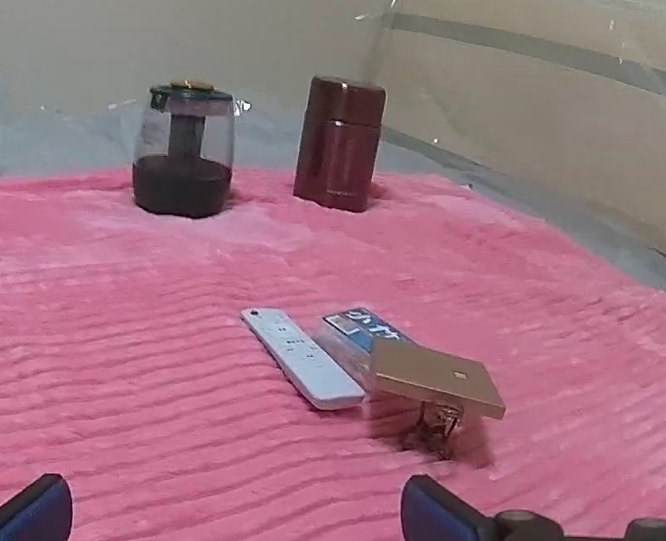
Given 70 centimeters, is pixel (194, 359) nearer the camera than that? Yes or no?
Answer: yes
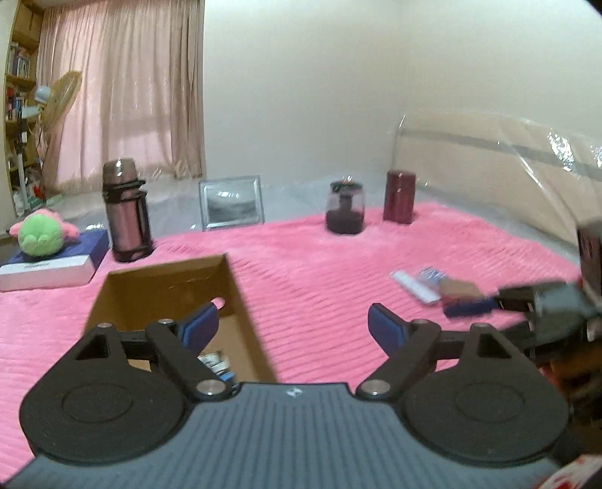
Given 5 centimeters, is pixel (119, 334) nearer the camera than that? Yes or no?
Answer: no
